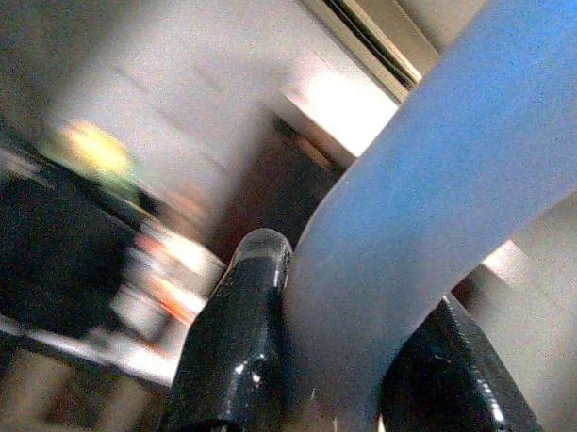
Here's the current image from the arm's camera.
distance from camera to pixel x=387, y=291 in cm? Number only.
5.7
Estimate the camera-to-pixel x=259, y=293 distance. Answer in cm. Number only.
6.5
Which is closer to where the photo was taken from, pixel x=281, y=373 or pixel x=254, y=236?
pixel x=281, y=373
